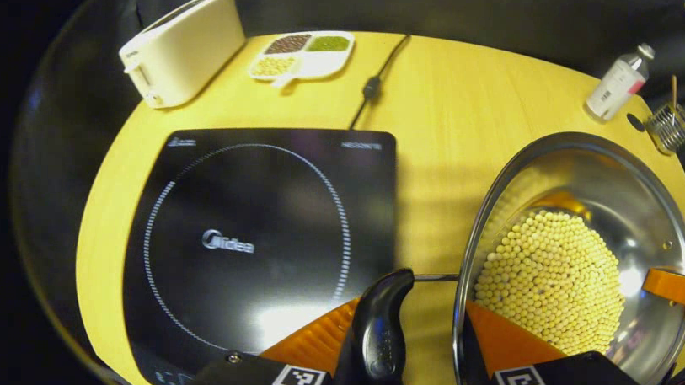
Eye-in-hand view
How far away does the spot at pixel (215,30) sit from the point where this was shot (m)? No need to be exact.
It's about 0.34 m away.
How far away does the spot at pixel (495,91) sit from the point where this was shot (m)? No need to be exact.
It's about 0.32 m away.
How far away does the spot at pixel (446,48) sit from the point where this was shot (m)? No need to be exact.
It's about 0.37 m away.
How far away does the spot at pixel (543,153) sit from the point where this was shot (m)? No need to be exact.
It's about 0.13 m away.
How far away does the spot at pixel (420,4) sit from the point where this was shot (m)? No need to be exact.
It's about 0.33 m away.
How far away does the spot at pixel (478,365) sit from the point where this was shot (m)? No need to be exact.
It's about 0.06 m away.
